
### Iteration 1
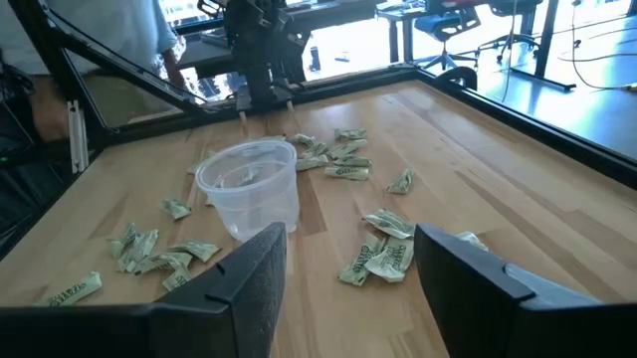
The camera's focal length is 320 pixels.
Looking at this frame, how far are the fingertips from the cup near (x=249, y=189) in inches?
8.0

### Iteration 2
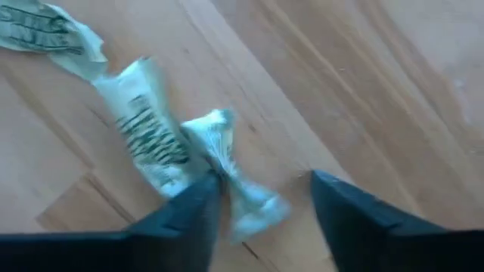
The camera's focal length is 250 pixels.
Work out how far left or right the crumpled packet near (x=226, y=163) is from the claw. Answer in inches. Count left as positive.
0.7

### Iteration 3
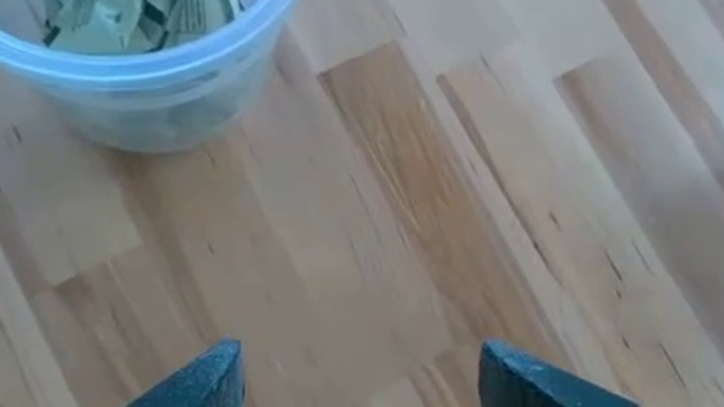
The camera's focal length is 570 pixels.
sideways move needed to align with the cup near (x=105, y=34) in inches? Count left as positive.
2.5
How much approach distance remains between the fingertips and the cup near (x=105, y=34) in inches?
2.4

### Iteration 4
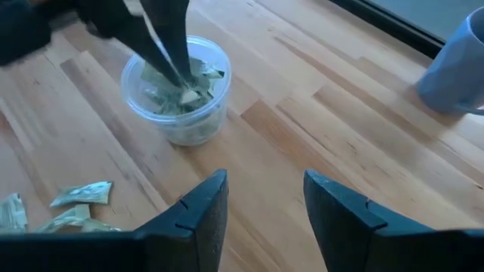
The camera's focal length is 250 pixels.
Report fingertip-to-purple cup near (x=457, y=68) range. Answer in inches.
11.2

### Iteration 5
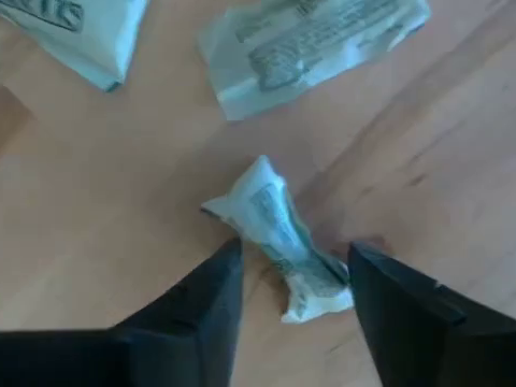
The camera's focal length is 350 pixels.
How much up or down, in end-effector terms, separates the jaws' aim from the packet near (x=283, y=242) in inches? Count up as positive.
0.3
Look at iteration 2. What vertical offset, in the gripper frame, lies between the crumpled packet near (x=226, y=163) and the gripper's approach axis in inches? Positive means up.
0.4
